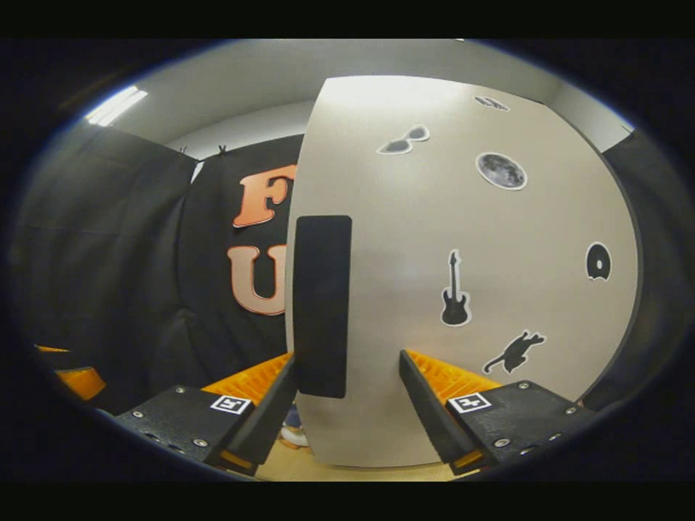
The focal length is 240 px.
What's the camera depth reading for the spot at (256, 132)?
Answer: approx. 1312 millimeters
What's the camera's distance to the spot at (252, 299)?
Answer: approx. 856 millimeters
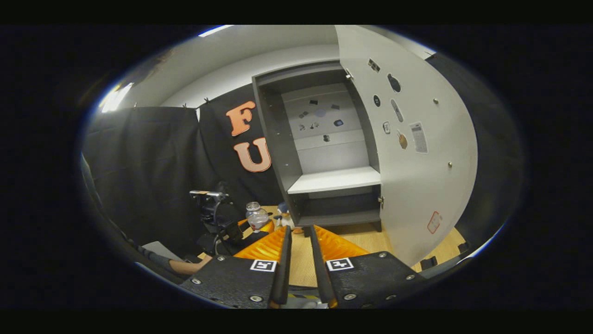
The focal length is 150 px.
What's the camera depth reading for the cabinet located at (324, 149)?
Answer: approx. 893 millimeters
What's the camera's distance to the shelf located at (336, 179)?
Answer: approx. 667 millimeters
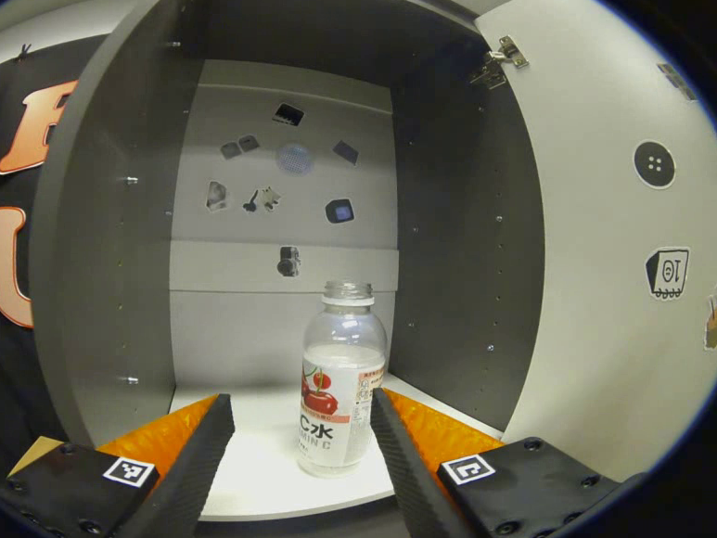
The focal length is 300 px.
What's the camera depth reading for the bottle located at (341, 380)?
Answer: approx. 202 millimeters
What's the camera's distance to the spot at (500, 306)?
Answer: approx. 315 millimeters
